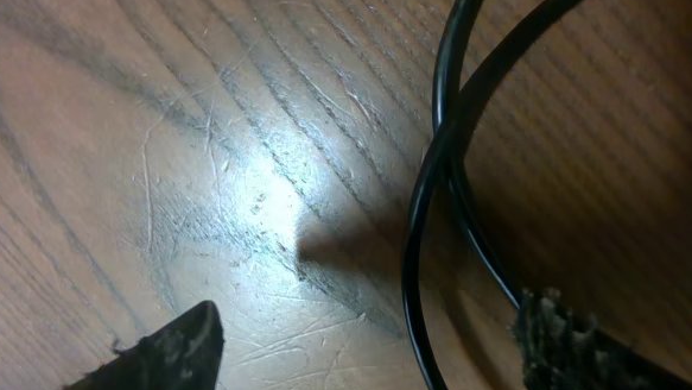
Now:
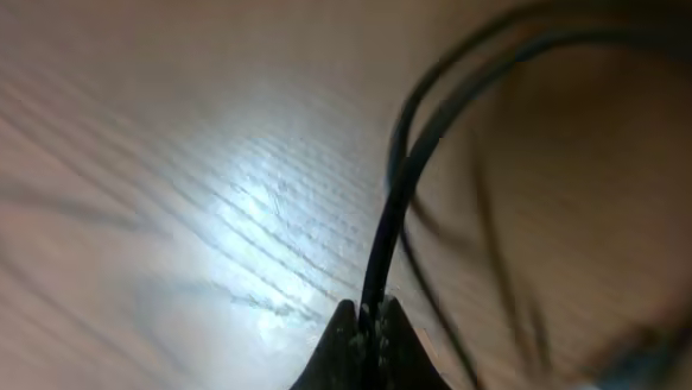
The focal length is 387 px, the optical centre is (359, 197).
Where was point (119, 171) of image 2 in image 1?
[194, 39]
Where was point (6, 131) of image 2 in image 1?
out of view
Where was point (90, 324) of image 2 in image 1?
[92, 246]
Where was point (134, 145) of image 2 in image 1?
[230, 3]
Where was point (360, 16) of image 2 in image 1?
out of view
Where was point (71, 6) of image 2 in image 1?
out of view
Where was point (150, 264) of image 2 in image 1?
[197, 189]
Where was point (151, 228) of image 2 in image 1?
[215, 138]
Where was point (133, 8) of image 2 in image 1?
out of view
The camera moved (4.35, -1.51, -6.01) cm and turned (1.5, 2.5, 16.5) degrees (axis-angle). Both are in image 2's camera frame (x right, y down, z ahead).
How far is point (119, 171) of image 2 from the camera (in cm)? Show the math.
Same point in image 1: (194, 39)
Lens distortion: small
Corrected for the turn = (194, 39) rotated by (-1.5, -2.5, -16.5) degrees = (138, 103)
Shift in y = 103 - 171 = -68 px
Pixels from centre = 103 - 197 = -94 px
Depth = (focal length * move down - pixels from centre * move ahead) / shift = (387 * (-1.51) - (-94) * (-6.01)) / (-68) = (-584.37 - 564.94) / (-68) = -1149.31 / (-68) = 16.9 cm
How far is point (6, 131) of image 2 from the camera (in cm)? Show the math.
Same point in image 1: out of view, so can't triangulate
Depth by eye: about 17.0 cm
